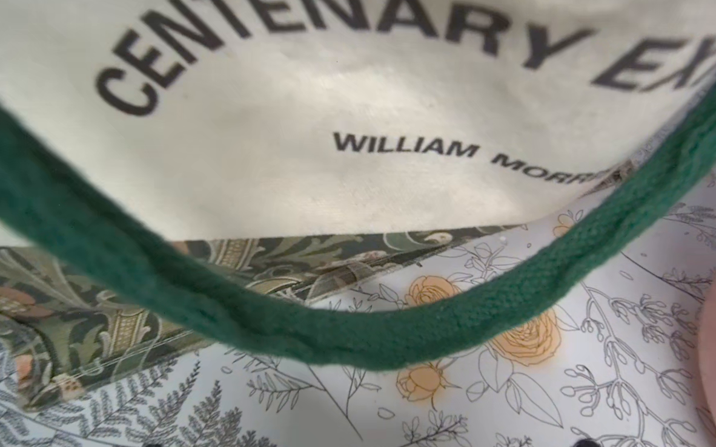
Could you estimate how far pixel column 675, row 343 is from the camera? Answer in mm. 188
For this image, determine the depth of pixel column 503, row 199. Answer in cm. 12.7
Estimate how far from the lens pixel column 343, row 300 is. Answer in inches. 7.9
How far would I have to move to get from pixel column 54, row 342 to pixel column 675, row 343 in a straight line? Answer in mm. 274
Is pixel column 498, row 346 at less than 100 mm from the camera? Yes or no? no
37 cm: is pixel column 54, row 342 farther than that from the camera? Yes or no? no
